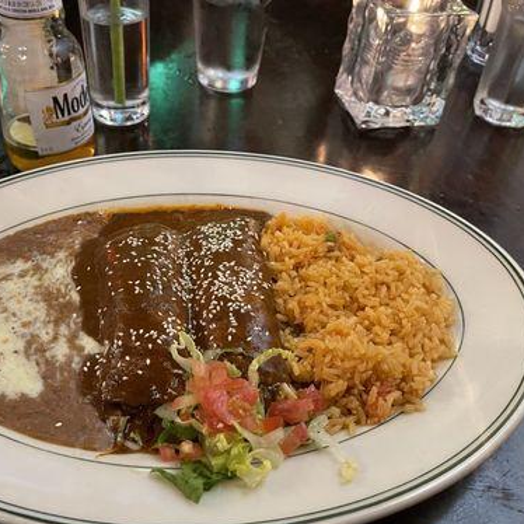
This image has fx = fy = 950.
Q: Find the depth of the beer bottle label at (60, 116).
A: Along the camera's viewing axis, the beer bottle label at (60, 116) is 58.0 centimetres out.
